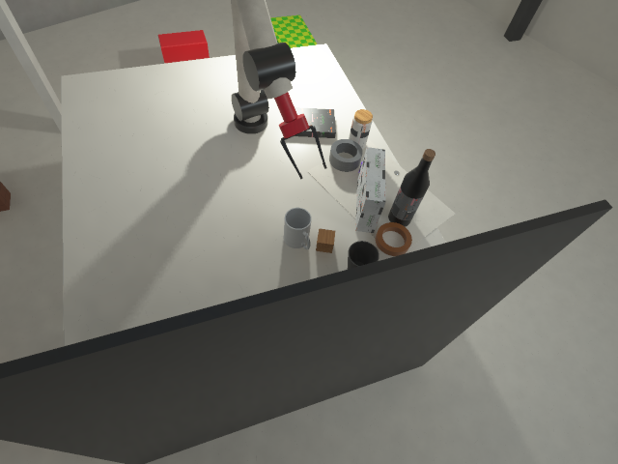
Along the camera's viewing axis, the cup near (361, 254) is 1.17 metres out.
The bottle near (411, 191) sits 1.14 metres from the camera.
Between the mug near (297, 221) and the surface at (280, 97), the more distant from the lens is the mug near (297, 221).
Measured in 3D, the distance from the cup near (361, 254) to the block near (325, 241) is 0.11 metres.
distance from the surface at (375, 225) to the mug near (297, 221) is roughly 0.24 metres
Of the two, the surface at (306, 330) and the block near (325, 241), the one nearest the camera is the surface at (306, 330).
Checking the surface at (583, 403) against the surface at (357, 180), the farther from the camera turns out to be the surface at (583, 403).
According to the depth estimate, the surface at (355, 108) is 1.59 metres from the camera.
